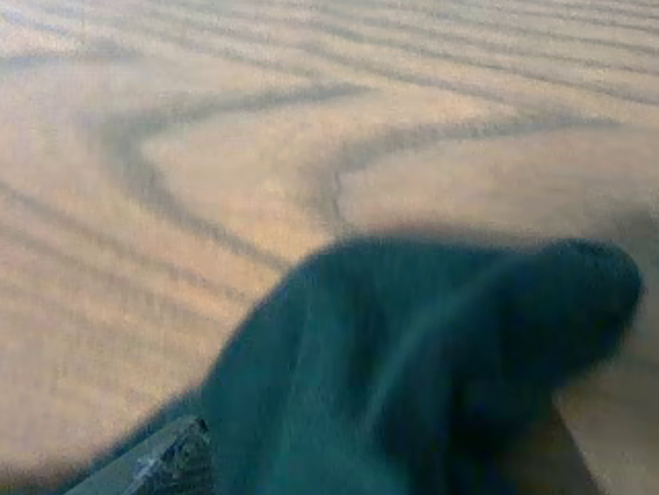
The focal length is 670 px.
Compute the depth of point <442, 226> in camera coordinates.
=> Close to 21.4 centimeters.
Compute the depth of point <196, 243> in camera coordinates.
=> Close to 24.6 centimeters.
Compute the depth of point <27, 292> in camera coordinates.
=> Close to 26.3 centimeters.
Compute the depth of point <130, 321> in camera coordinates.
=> Close to 24.2 centimeters.
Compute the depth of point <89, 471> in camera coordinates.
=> Close to 22.5 centimeters.
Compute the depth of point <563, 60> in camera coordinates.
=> Close to 22.2 centimeters.
